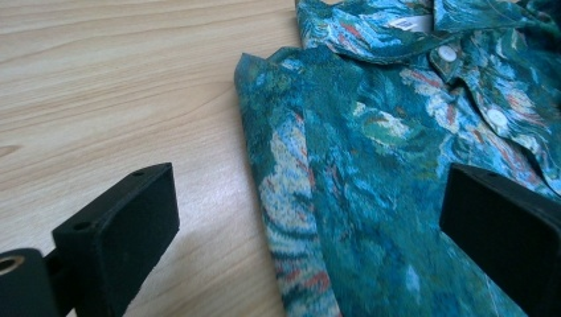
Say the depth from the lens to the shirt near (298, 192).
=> Around 4.4 in.
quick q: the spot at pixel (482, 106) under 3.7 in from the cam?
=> nope
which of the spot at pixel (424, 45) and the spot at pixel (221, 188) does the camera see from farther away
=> The farther one is the spot at pixel (424, 45).
